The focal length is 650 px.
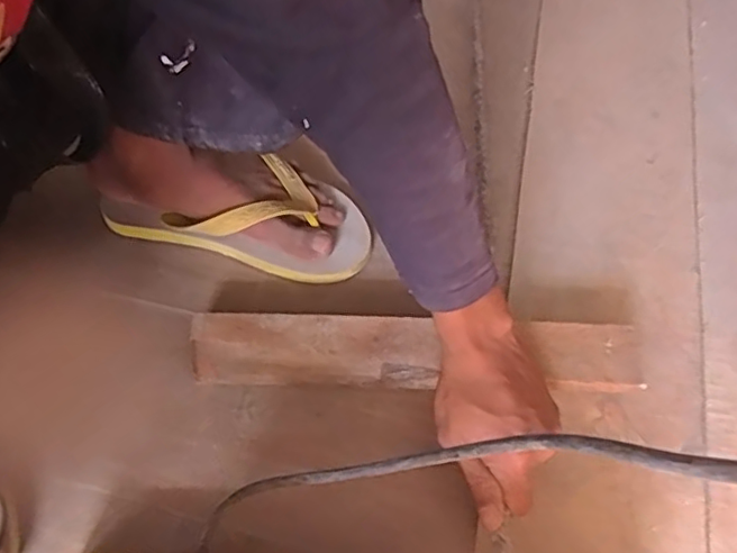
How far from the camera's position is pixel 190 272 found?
0.545 metres

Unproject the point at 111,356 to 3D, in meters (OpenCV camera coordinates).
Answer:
(-0.206, 0.064, 0.507)

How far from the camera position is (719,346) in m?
0.523

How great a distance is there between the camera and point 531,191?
59.5 cm

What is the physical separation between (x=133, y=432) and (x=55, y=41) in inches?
10.99

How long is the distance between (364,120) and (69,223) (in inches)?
13.11

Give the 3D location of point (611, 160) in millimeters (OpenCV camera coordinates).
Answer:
(226, -109, 619)

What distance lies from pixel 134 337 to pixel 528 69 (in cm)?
47.4

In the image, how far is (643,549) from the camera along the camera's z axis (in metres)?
0.444

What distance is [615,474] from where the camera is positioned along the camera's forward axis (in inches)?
18.21

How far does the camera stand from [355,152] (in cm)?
37.5

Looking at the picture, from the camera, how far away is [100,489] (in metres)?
0.450

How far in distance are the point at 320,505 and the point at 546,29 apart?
56.1 centimetres

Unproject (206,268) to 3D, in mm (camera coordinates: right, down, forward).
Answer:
(-139, -7, 546)

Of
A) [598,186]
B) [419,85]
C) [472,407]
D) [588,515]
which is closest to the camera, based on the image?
[419,85]

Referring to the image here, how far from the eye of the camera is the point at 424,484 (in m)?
0.464

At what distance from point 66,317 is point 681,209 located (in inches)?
21.04

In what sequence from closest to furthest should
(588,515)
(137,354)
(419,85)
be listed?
(419,85) → (588,515) → (137,354)

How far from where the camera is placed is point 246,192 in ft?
1.705

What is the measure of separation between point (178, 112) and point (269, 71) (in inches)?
3.64

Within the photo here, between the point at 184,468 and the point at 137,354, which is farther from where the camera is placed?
the point at 137,354

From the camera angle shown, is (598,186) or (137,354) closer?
(137,354)

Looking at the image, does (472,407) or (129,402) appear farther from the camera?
(129,402)
